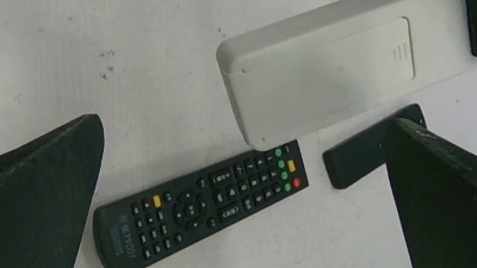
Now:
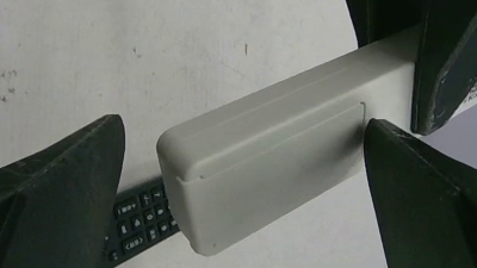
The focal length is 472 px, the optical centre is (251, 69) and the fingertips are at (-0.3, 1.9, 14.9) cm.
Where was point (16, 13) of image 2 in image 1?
out of view
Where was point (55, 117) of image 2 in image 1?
[150, 93]
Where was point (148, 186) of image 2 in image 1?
[240, 158]
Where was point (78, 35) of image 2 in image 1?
[166, 17]
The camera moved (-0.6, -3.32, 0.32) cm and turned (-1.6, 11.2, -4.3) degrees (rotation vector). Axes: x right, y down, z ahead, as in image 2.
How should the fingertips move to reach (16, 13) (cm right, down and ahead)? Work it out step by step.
Match in image 1: out of view, so can't triangulate
Depth ~ 31.5 cm
Right of the camera ~ -15.9 cm
Down from the camera ~ -3.8 cm
Offset = (right, down, depth) - fingertips = (-15.9, -3.8, 31.5) - (-0.3, 1.9, 14.9) = (-15.6, -5.7, 16.6) cm
Between the fingers? no
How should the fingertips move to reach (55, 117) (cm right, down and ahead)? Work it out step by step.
Match in image 1: (150, 93)
Lens distortion: small
Corrected for the turn = (150, 93) rotated by (1.6, -11.2, 4.3) degrees = (47, 69)
Parallax in y = 69 - 117 = -48 px
Pixels from centre = 69 - 69 = 0 px
Depth = (focal length * move down - pixels from centre * move ahead) / parallax = (472 * (-3.32) - 0 * 0.32) / (-48) = (-1567.04 - 0) / (-48) = -1567.04 / (-48) = 32.6 cm
Right of the camera = (x - centre x) * depth / focal length = (55 - 251) * 32.6 / 472 = -13.5 cm
Down from the camera = (y - centre y) * depth / focal length = (117 - 69) * 32.6 / 472 = 3.3 cm
Offset = (right, down, depth) - fingertips = (-13.5, 3.3, 32.6) - (-0.3, 1.9, 14.9) = (-13.2, 1.4, 17.7) cm
Between the fingers? no
